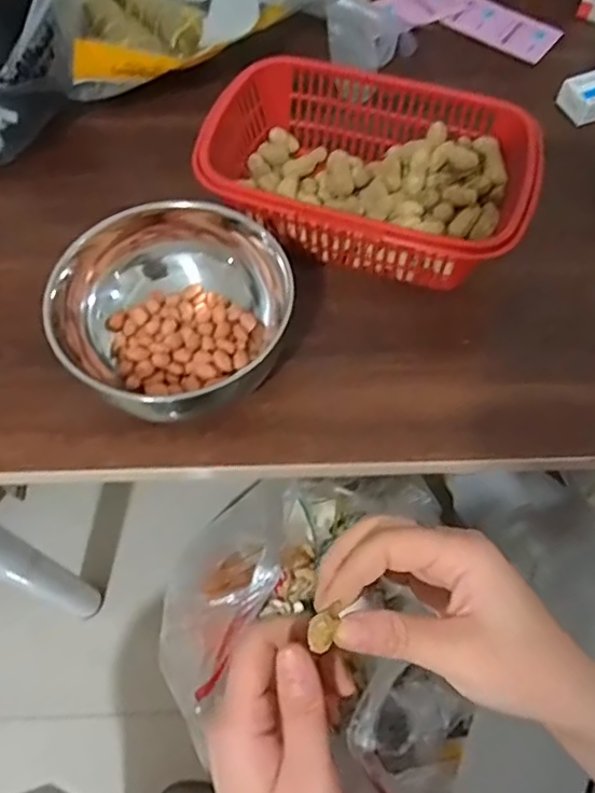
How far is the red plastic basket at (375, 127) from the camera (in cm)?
39.5
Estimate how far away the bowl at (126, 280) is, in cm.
34.7
